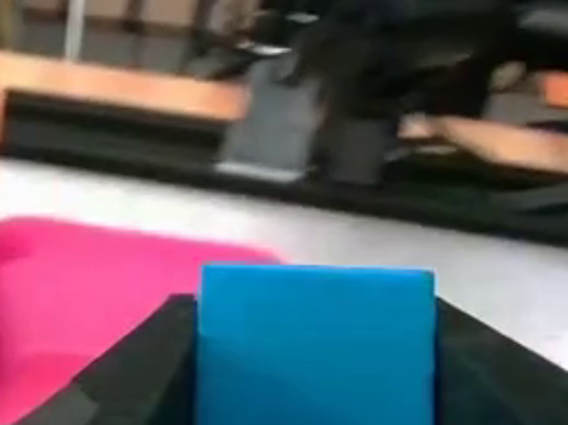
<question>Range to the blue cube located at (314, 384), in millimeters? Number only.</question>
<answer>89</answer>
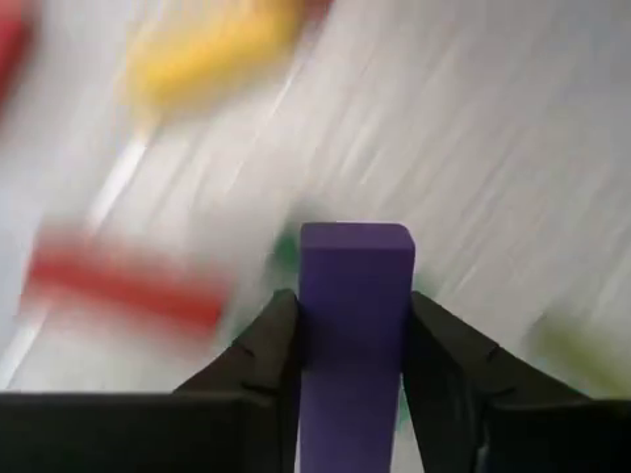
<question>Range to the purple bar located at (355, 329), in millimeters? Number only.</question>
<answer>95</answer>
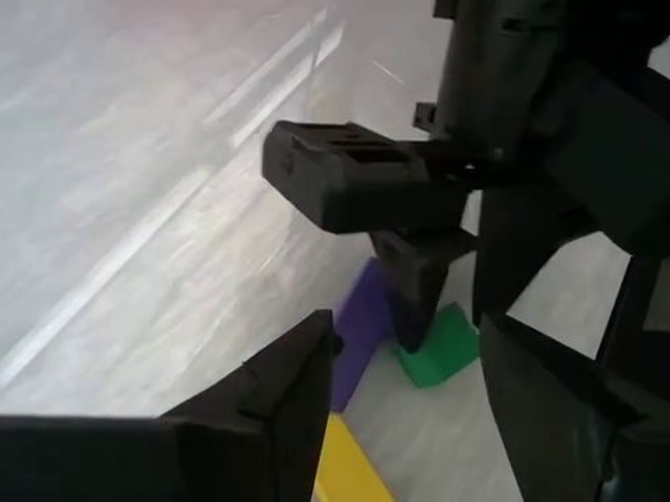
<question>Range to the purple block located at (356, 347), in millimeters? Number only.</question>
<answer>224</answer>
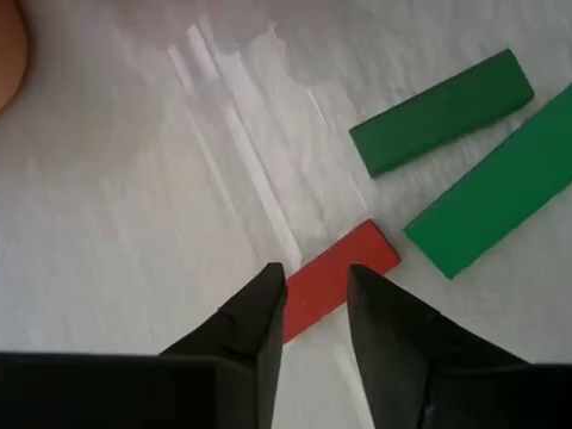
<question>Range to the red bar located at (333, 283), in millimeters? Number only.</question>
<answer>186</answer>
